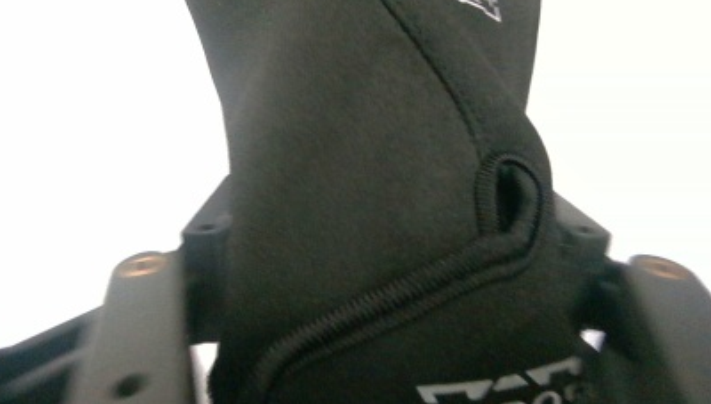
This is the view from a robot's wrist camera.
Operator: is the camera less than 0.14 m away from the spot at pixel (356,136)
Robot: yes
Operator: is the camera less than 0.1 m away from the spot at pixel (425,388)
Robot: yes
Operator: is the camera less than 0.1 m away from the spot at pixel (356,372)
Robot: yes
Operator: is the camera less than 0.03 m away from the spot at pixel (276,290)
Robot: no
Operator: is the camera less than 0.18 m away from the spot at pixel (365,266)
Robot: yes
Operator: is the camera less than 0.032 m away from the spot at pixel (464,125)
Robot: no
